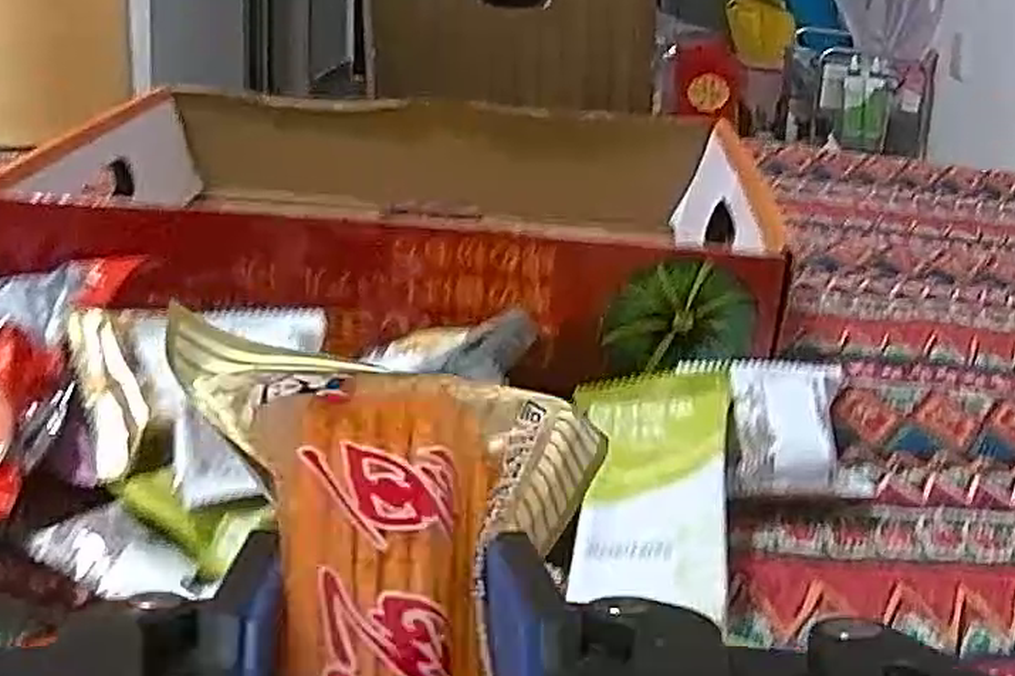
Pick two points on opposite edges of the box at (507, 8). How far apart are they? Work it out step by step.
Actual size ≈ 38.3 cm
Endpoints: (363, 1), (654, 17)
Size in pixels = √((654 − 363)² + (17 − 1)²) = 291 px
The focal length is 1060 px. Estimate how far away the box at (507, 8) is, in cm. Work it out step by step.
Depth = focal length × actual size ÷ size in pixels = 1060 × 38.3 ÷ 291 = 139.5 cm
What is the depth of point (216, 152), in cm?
62.7
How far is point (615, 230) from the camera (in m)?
0.597
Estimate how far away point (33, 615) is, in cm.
27.6
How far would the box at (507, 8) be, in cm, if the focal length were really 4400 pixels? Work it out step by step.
Depth = focal length × actual size ÷ size in pixels = 4400 × 38.3 ÷ 291 = 579.1 cm
